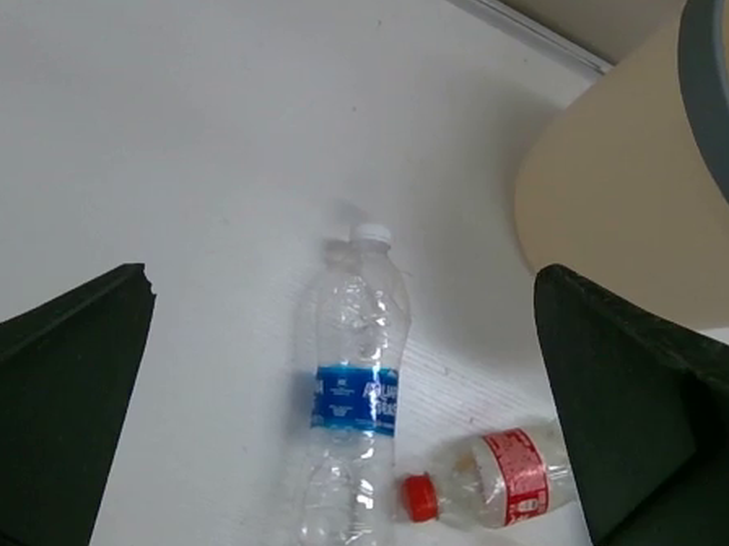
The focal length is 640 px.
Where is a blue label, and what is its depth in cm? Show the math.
Position in the image: (355, 400)
Endpoints: (315, 396), (396, 403)
Apparent span = sqrt((396 - 315)^2 + (403 - 396)^2) = 81 px
True span ≈ 5.3 cm
Depth = focal length * true span / apparent span = 640 * 5.3 / 81 = 41.9 cm
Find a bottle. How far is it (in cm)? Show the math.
Position in the image: (363, 312)
Endpoints: (315, 392), (396, 397)
Apparent span = sqrt((396 - 315)^2 + (397 - 392)^2) = 81 px
True span ≈ 5.4 cm
Depth = focal length * true span / apparent span = 640 * 5.4 / 81 = 42.7 cm
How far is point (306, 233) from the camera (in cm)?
49.3
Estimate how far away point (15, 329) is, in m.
0.103
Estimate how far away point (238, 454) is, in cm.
42.9
